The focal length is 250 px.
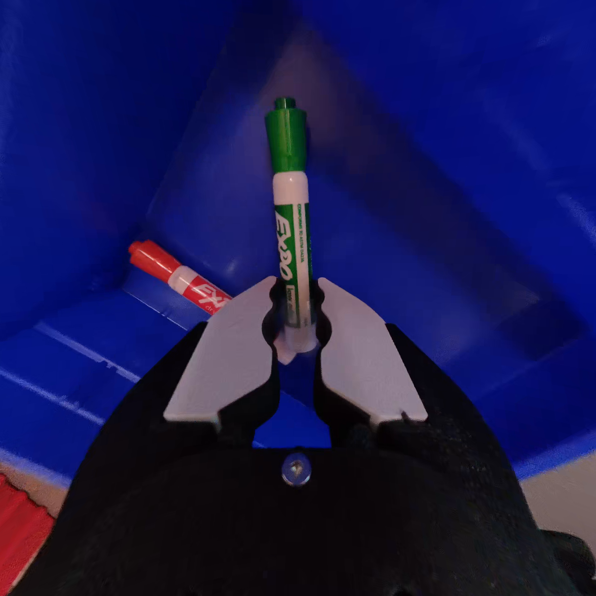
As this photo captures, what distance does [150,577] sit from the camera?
3.8 centimetres

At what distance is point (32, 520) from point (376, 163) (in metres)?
0.486

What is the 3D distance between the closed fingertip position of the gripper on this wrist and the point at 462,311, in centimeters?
11.0

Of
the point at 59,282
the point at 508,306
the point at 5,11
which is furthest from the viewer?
the point at 508,306

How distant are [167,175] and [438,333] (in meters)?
0.196

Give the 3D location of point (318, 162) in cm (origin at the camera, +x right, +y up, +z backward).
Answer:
(1.1, 7.2, -13.2)

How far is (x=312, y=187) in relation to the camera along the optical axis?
0.450 feet

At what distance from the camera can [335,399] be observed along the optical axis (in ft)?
0.225

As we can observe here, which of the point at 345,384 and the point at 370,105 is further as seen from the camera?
the point at 370,105

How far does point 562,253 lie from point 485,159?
6.0 centimetres

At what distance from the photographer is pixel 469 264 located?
14.9cm

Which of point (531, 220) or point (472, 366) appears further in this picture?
point (472, 366)

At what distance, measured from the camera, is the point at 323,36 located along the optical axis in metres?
0.107

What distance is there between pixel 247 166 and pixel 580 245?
0.153m

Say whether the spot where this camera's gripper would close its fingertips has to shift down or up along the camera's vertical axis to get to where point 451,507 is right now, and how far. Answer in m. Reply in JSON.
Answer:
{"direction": "down", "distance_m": 0.046}

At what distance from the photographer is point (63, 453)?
0.109 meters

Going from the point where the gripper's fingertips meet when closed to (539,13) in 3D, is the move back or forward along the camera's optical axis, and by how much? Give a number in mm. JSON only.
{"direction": "back", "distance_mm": 95}

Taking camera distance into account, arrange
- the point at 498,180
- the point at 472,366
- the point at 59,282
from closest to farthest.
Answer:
the point at 498,180 < the point at 59,282 < the point at 472,366

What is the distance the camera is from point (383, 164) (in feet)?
0.425

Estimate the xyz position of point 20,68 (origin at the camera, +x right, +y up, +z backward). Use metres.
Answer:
(-0.069, 0.057, -0.062)

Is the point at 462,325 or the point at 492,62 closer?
the point at 492,62

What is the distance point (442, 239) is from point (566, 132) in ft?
0.260

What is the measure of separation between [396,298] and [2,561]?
0.453 metres

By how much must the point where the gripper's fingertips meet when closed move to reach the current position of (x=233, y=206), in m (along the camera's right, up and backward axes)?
(-0.037, 0.045, -0.002)

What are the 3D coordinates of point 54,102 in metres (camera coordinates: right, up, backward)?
(-0.071, 0.057, -0.073)

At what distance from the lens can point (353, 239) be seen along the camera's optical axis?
14.9 cm

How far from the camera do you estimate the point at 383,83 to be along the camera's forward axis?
10.4cm
